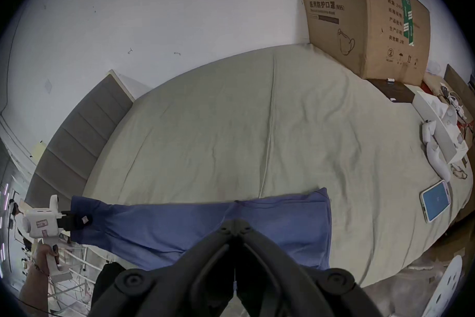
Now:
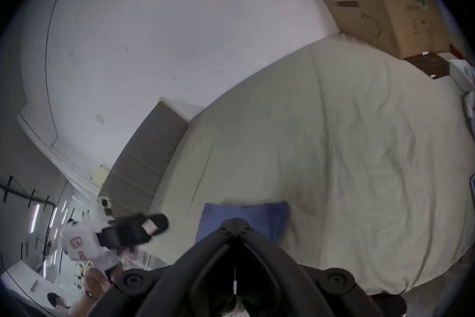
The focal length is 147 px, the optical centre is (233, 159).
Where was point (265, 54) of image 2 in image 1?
[227, 46]
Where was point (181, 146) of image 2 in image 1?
[121, 126]
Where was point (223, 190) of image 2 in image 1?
[153, 177]
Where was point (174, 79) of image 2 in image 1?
[129, 54]
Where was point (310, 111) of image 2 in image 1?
[255, 106]
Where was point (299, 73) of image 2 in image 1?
[254, 69]
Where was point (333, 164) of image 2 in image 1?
[270, 160]
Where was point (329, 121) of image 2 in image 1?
[272, 118]
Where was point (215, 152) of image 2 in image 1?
[152, 136]
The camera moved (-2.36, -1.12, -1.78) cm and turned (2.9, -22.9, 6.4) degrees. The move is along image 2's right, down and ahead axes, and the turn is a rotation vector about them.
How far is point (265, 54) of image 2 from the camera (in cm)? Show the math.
In image 1: (227, 46)
Lens distortion: too large to triangulate
Depth ≈ 82.6 cm
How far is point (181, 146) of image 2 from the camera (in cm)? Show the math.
In image 1: (121, 126)
Lens distortion: too large to triangulate
Depth ≈ 107.2 cm
